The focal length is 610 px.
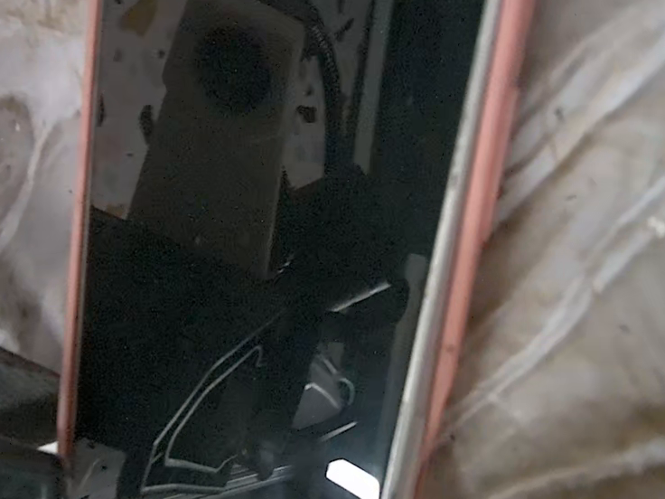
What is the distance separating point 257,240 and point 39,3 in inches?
2.91

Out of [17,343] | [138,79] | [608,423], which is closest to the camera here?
[608,423]

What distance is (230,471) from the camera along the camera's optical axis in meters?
0.102

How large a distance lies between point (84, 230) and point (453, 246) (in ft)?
0.224

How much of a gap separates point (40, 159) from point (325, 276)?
7.6 cm

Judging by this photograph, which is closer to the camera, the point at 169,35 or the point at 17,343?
the point at 169,35

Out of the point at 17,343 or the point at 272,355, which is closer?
the point at 272,355

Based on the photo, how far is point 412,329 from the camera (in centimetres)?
8.8

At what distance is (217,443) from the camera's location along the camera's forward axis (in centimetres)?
10.3

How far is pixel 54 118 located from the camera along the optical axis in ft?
0.431

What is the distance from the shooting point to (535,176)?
0.293 ft

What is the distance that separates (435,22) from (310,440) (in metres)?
0.060

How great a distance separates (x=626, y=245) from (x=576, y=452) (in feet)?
0.093

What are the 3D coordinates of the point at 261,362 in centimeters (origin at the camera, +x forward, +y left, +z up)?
(9.9, 1.2, -1.8)

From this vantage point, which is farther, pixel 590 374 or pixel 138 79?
pixel 138 79

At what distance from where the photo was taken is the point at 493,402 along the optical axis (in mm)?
92

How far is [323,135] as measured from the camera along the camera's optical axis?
0.094 m

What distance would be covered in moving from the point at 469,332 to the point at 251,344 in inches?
1.38

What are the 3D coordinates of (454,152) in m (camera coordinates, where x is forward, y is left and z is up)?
(0.086, -0.016, 0.012)

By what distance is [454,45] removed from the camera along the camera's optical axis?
0.086m

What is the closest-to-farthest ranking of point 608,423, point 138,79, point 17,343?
point 608,423, point 138,79, point 17,343

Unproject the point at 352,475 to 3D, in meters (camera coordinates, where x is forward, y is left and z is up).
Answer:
(0.091, -0.003, -0.033)

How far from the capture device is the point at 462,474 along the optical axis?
0.307 ft
